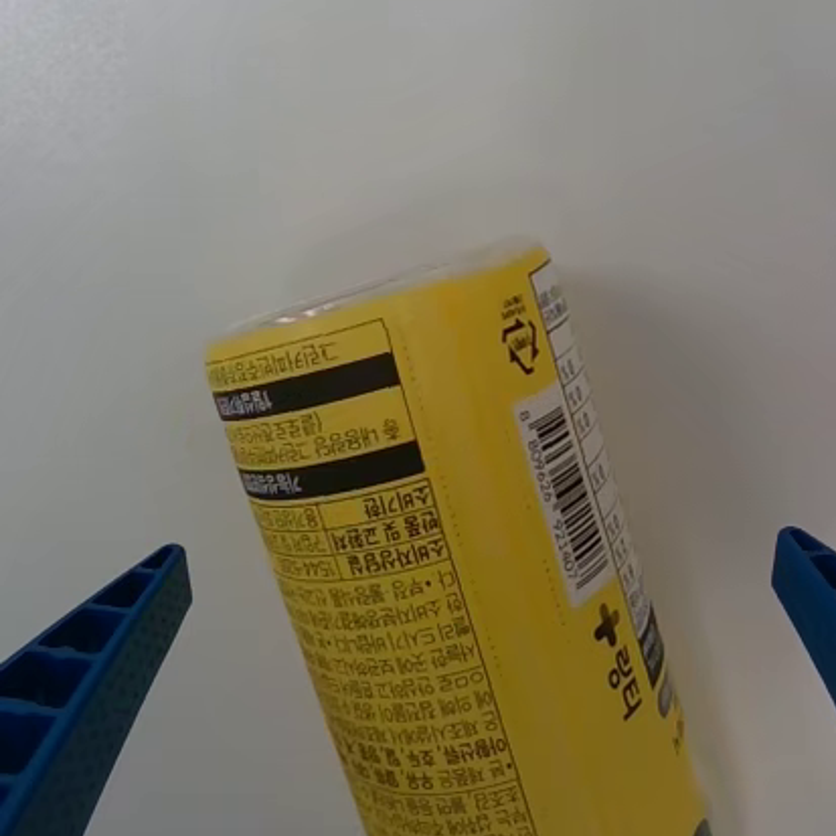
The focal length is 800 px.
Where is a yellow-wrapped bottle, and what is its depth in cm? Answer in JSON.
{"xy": [486, 632], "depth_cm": 11.7}
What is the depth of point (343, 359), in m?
0.112
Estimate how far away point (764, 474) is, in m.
0.173
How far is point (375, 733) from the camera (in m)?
0.123
